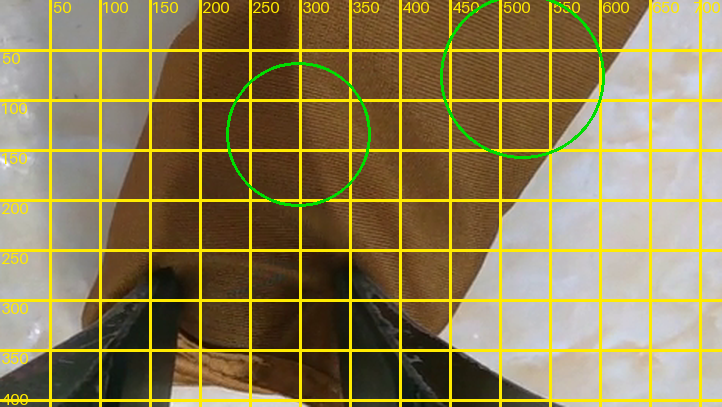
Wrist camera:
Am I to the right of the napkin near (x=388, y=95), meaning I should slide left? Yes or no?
no
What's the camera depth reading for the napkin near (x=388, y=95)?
135 mm
